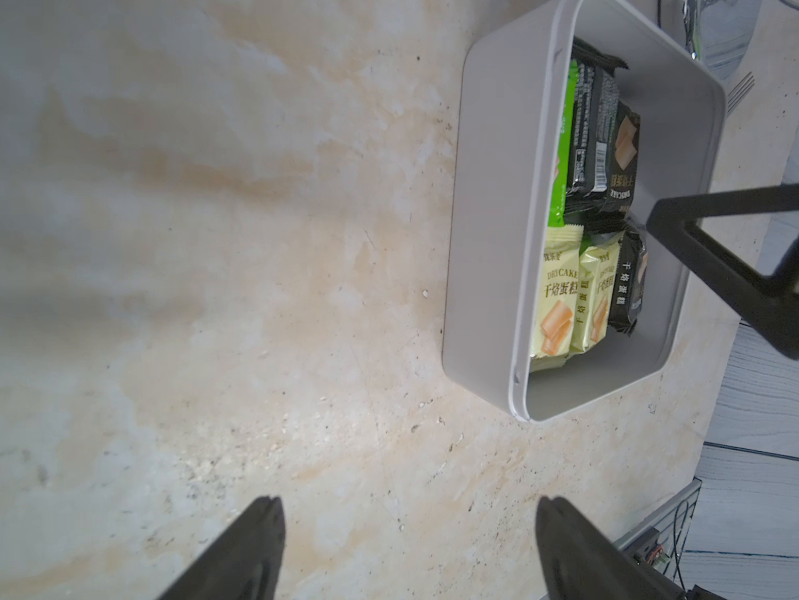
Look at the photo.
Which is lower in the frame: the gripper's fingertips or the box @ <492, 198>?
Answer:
the gripper's fingertips
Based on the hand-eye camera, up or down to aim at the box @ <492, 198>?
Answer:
up
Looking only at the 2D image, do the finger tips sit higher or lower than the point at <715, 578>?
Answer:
higher
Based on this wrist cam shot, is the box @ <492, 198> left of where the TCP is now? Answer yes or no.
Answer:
no
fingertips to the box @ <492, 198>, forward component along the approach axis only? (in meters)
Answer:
~0.108 meters
